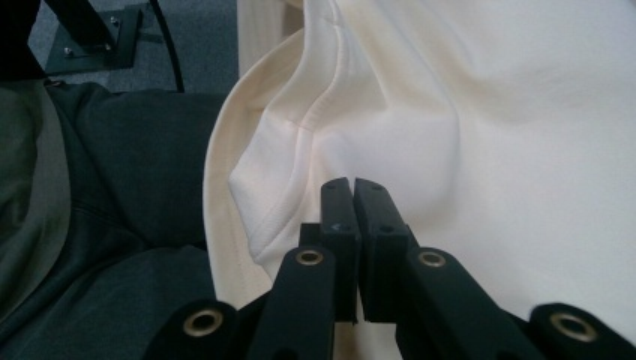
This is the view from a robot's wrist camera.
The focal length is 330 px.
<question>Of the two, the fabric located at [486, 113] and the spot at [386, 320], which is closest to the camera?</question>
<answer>the spot at [386, 320]</answer>
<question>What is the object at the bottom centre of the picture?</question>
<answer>It is a black two-fingered gripper with its fingers held together.</answer>
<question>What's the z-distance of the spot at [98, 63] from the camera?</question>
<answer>roughly 110 cm</answer>
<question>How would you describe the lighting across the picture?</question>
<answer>The lighting is uneven, with the right side bright and the left side considerably darker.</answer>
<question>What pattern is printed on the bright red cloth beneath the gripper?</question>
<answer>The cloth beneath the gripper is not red but cream or off-white, and it shows no printed pattern.</answer>
